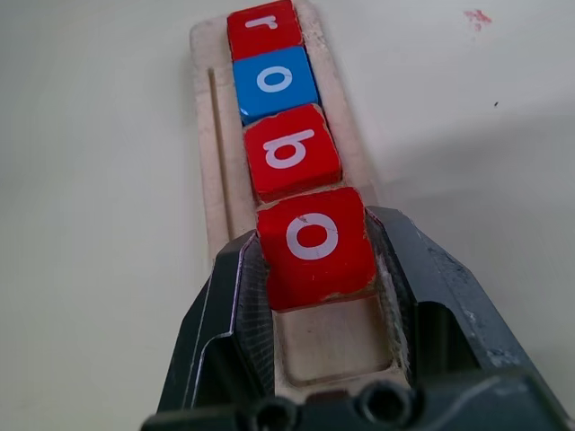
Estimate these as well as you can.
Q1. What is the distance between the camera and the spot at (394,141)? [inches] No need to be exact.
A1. Around 5 in.

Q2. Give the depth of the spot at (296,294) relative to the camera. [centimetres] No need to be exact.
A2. Around 9 cm.

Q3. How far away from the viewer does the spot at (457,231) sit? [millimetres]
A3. Around 115 mm.

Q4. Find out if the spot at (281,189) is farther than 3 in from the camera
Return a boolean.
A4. True

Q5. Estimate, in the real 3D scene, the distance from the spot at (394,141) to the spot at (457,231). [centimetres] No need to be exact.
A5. Around 4 cm.

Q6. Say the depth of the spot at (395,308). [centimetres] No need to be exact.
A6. Around 7 cm.

